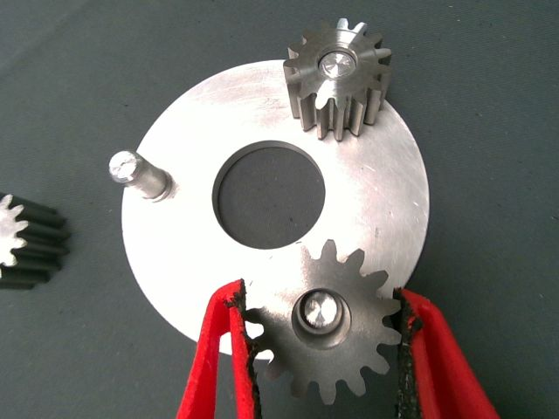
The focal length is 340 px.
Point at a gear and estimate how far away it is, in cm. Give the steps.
Pixel: (336, 70)
Endpoints: (330, 27), (350, 130)
Apparent size = √((350 - 330)² + (130 - 27)²) = 105 px
True size ≈ 4.0 cm
Distance from the camera = focal length × true size / apparent size = 340 × 4.0 / 105 = 13.0 cm
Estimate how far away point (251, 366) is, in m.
0.076
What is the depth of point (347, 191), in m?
0.142
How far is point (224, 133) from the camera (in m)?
0.154
